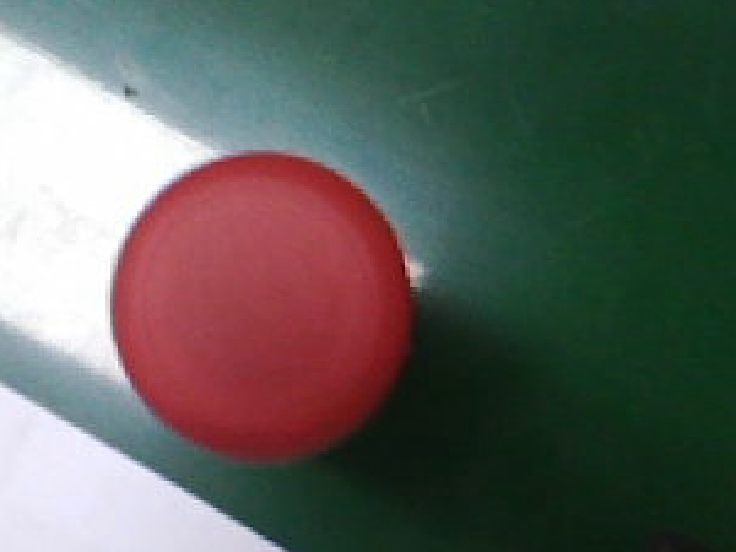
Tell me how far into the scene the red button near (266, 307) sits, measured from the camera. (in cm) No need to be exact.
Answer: 14
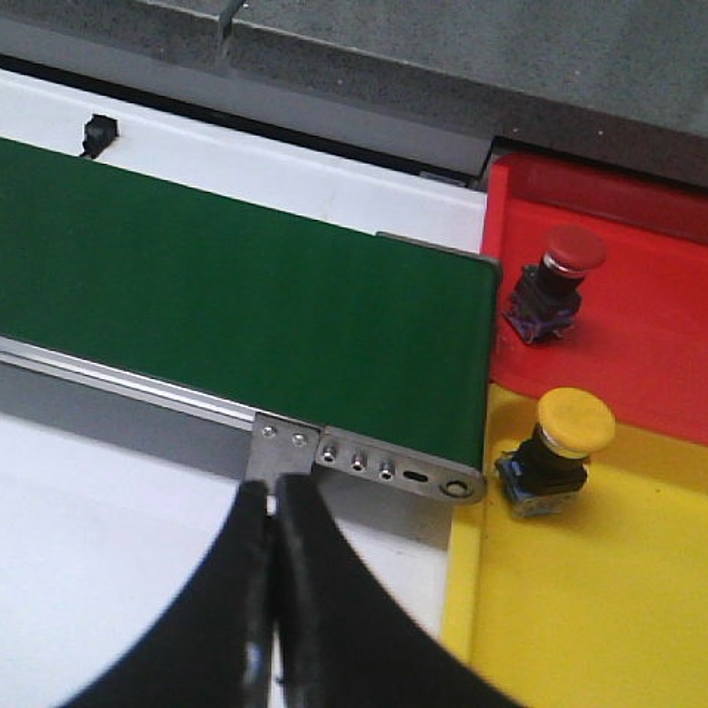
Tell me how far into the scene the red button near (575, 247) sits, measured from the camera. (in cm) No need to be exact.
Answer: 44
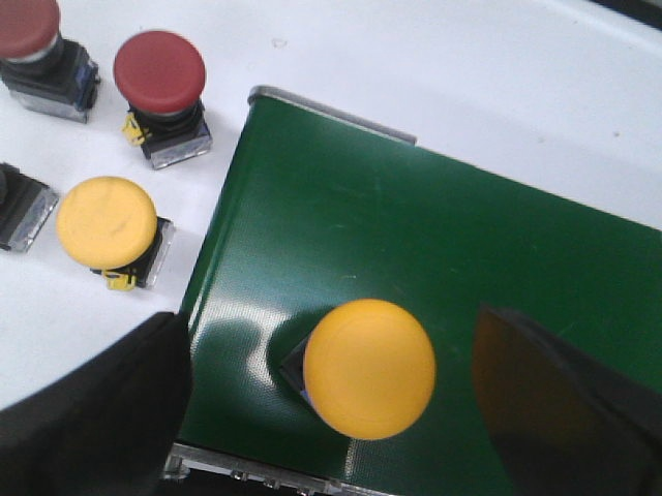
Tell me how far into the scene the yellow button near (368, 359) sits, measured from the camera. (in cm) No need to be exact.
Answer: 15
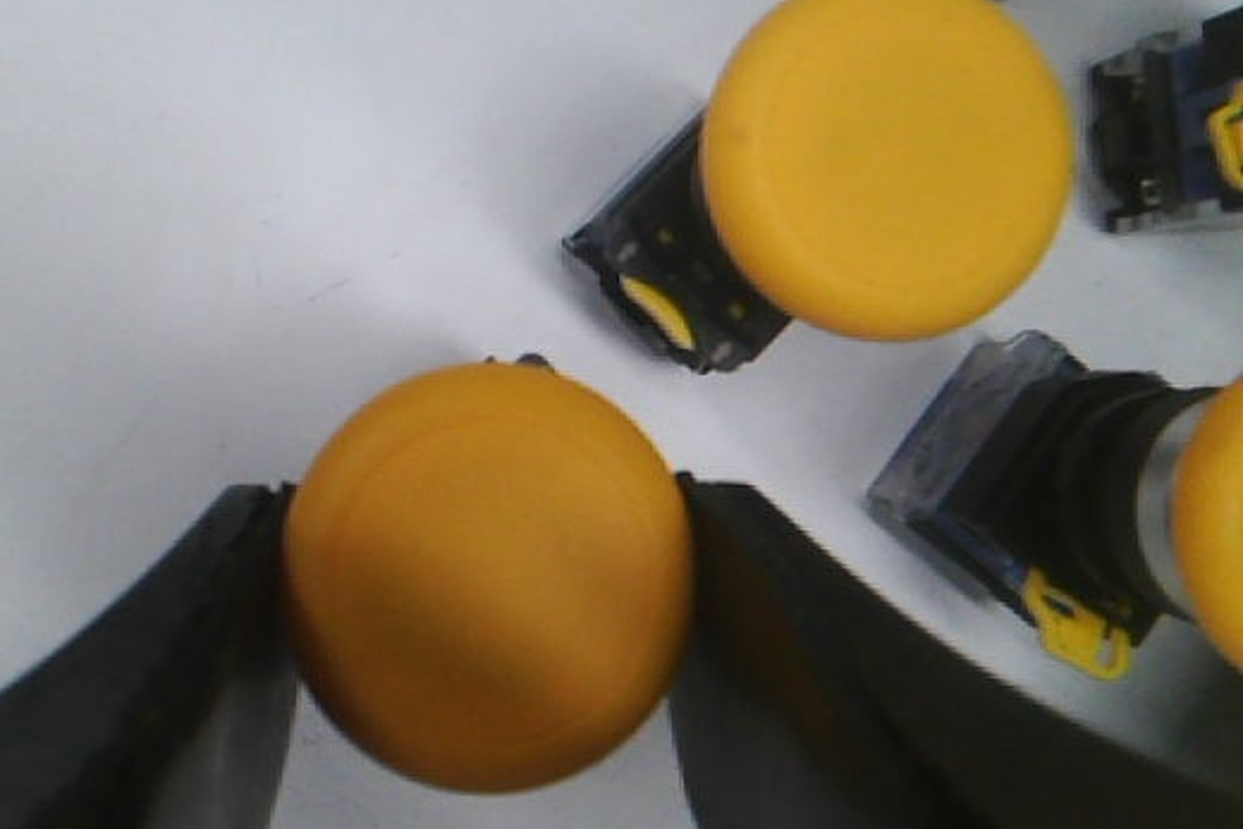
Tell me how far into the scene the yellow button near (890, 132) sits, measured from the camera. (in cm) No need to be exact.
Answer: 12
